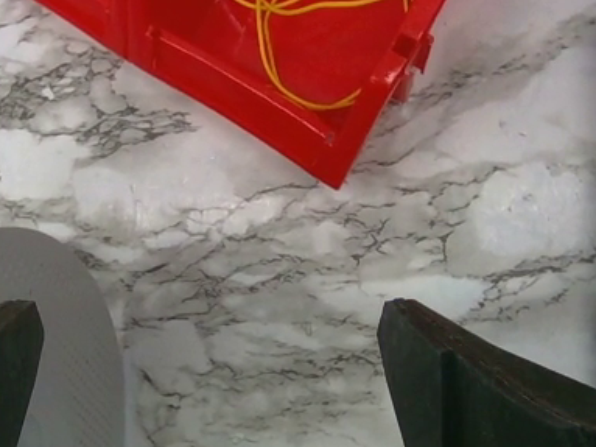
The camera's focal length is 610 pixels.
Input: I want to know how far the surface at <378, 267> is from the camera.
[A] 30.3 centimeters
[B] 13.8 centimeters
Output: [A]
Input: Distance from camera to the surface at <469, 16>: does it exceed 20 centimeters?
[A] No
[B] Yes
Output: [B]
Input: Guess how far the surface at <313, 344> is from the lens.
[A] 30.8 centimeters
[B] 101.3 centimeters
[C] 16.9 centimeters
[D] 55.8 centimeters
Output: [A]
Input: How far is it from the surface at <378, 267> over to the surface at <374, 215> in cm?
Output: 2.5 centimeters.
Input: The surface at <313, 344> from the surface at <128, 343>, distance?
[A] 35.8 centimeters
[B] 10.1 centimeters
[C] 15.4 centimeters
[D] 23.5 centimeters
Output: [B]
